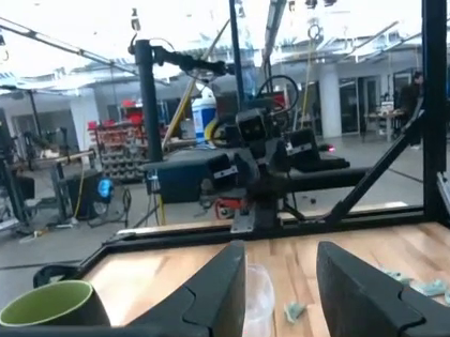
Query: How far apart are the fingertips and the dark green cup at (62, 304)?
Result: 32.8 cm.
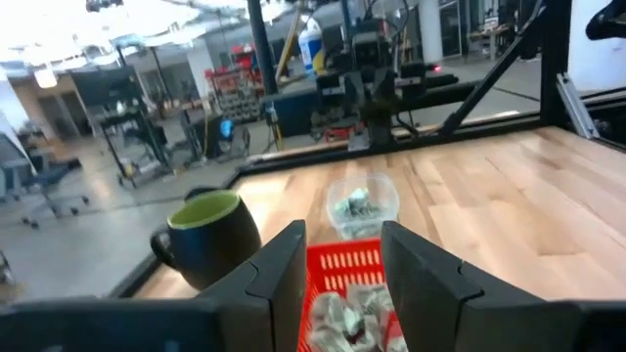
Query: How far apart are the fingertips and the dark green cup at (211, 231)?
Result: 26.2 cm.
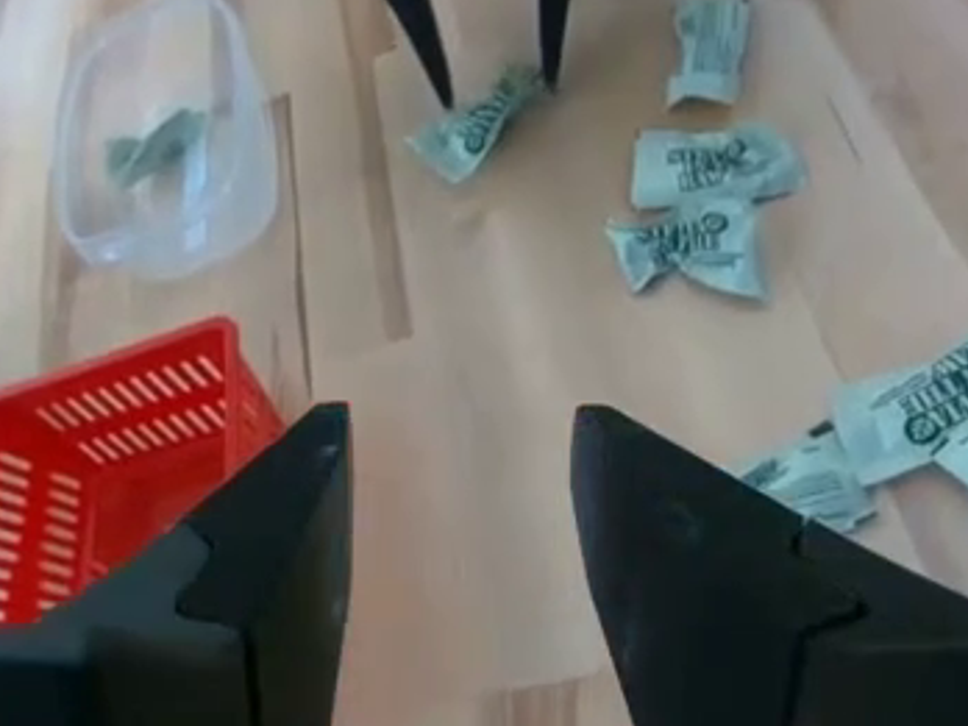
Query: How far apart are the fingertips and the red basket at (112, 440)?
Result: 26.4 cm.
